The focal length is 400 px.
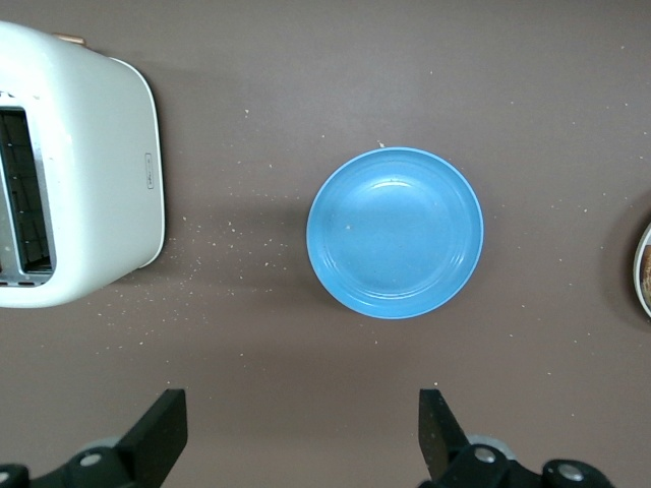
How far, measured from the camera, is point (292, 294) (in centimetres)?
48.9

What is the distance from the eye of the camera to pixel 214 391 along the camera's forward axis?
0.525 metres

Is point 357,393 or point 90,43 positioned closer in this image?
point 90,43

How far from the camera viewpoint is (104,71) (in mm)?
343

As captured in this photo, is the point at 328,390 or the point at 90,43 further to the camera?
the point at 328,390

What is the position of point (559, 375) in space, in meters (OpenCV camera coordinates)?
(0.302, 0.166, 0.511)

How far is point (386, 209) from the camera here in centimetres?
45.5

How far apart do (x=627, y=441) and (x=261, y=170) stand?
1.981 ft

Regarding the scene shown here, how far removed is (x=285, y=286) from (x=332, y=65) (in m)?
0.259

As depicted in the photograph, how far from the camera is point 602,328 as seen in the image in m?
0.494

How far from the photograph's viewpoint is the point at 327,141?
444 mm

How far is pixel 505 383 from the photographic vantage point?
516mm

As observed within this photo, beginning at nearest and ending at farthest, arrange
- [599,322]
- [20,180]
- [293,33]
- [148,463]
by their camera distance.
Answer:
[148,463] < [20,180] < [293,33] < [599,322]

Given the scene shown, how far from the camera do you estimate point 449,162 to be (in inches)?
17.63

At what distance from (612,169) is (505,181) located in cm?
12.3

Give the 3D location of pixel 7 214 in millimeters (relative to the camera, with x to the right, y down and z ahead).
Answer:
(-254, -27, 308)

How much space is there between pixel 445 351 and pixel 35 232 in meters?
0.459

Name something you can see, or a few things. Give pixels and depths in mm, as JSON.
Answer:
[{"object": "white toaster", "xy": [93, 164], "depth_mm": 315}, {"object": "blue plate", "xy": [396, 232], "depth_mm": 462}]
